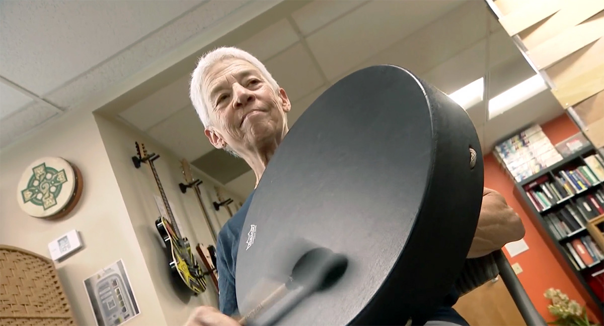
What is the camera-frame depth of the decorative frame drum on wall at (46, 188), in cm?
190.0
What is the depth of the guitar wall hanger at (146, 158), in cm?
215.5
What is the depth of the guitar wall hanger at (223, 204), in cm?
293.2
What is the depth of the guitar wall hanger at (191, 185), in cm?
253.7
